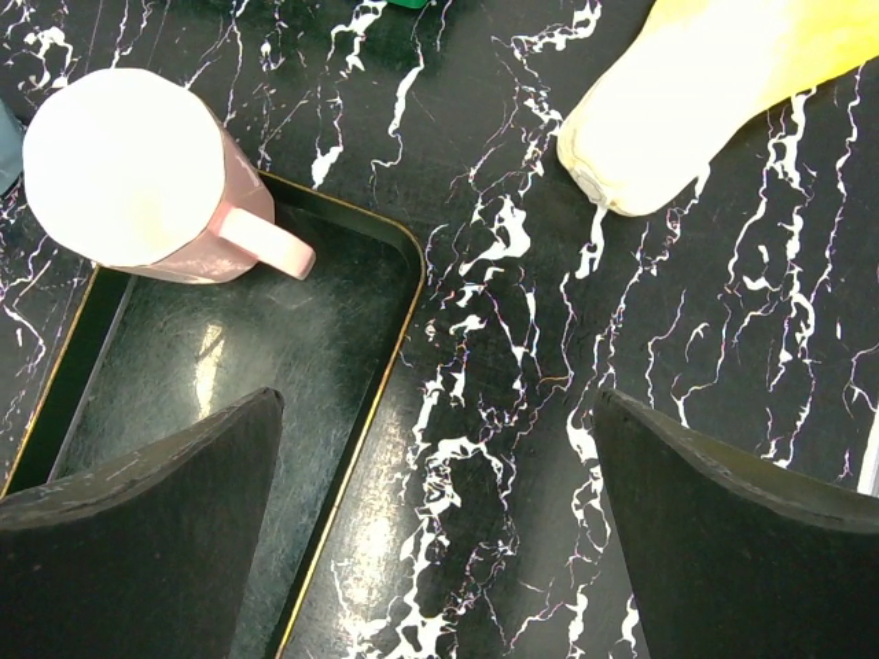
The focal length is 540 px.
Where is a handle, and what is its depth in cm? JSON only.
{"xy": [249, 232], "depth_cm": 23.2}
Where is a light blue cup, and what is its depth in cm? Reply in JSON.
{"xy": [10, 175], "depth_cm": 33.0}
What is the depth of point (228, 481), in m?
0.111
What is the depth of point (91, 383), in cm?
32.8
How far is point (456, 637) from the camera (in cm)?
33.1
